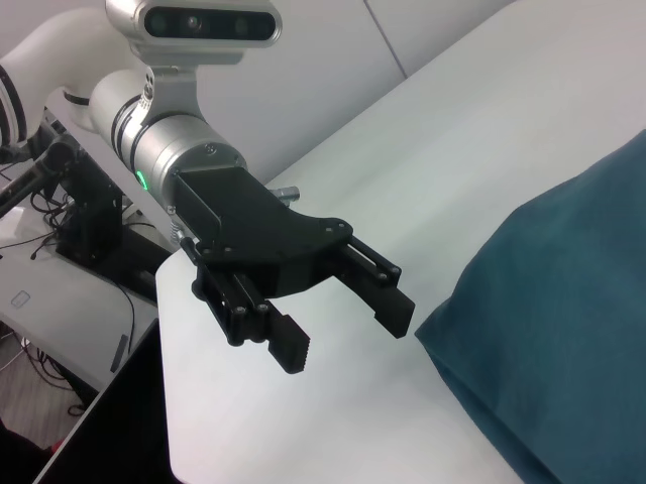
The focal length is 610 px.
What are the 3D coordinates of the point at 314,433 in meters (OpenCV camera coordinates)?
(-0.010, 0.124, 0.400)

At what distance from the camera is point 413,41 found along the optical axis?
2.658ft

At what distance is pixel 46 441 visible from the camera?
211.7 cm

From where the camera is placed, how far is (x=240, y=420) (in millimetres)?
453

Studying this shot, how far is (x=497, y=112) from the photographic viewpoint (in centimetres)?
58.7

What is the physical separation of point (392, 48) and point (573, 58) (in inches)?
11.30

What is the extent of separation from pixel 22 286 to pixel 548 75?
1296 millimetres

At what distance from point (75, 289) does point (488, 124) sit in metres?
1.245

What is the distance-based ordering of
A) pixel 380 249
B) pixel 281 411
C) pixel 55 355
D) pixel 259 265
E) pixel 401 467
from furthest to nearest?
pixel 55 355
pixel 380 249
pixel 281 411
pixel 401 467
pixel 259 265

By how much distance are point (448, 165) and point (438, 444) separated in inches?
11.59

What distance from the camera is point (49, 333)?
1466mm

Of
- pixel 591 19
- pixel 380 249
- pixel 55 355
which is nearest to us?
pixel 380 249

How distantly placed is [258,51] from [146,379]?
0.417 m

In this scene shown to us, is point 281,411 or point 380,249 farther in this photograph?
point 380,249

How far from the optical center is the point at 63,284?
150.9 cm

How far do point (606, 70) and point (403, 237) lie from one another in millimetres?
229

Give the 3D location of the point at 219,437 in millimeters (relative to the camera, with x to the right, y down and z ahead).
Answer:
(-81, 142, 453)

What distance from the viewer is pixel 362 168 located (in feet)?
2.184

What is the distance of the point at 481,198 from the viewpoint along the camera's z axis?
49.3 cm

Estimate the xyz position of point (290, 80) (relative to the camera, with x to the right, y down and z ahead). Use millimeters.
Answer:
(-51, -214, 799)

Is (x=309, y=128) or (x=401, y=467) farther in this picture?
(x=309, y=128)

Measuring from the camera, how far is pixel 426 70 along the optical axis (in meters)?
0.779

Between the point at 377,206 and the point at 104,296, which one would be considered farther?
the point at 104,296
